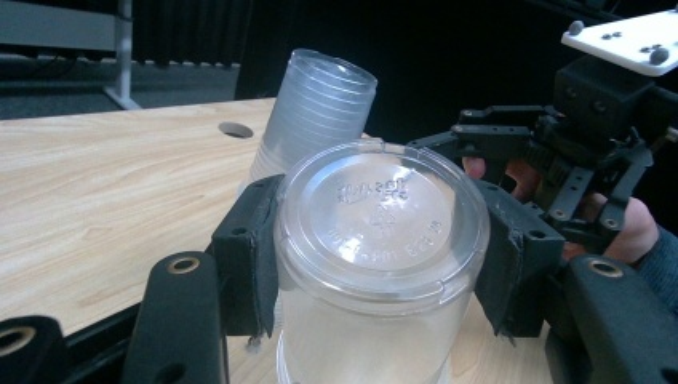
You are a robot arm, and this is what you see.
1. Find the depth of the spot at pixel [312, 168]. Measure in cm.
The depth is 9.7 cm.
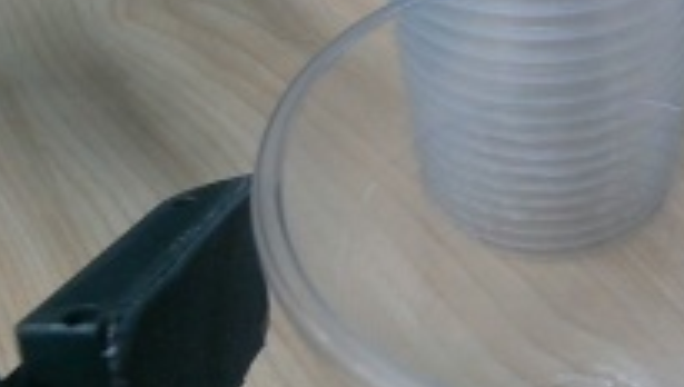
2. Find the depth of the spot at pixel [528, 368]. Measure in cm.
The depth is 15.5 cm.
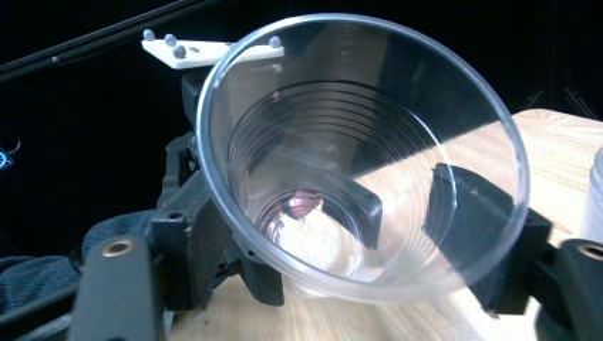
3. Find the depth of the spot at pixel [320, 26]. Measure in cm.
The depth is 8.7 cm.
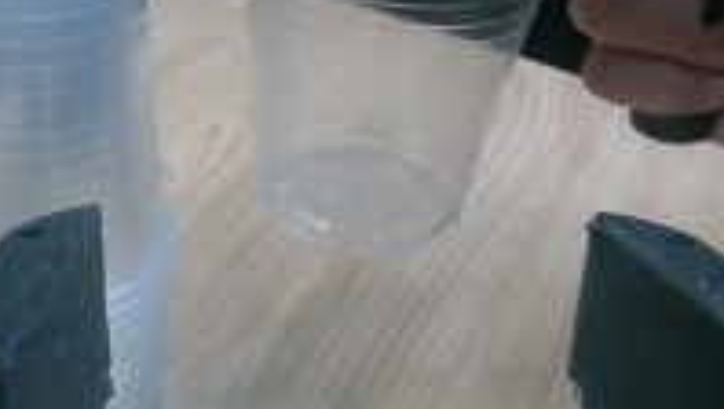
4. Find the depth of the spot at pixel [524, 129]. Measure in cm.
The depth is 48.4 cm.
